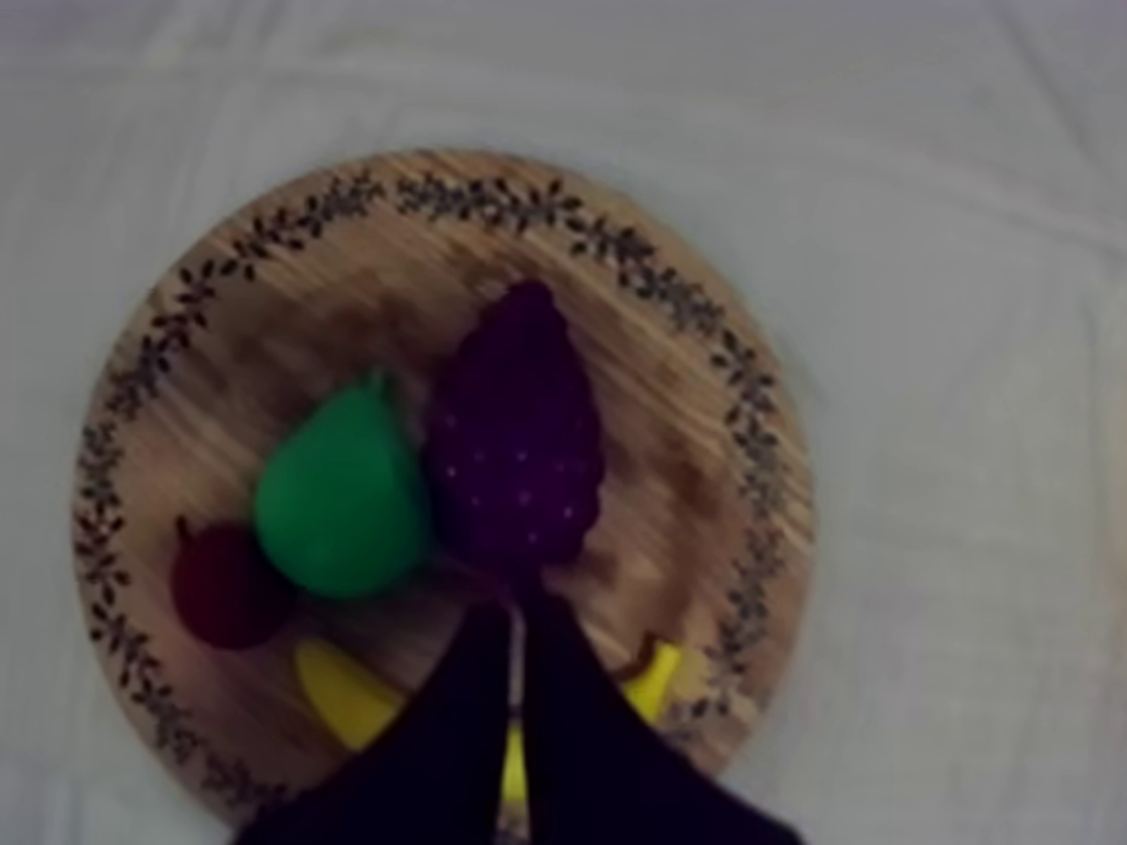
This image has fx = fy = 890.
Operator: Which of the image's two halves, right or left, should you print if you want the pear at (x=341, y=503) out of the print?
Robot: Right
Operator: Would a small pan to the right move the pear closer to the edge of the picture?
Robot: Yes
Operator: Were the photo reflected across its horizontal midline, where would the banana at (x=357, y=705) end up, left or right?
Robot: Left
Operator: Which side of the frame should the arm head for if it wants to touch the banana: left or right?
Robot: Left
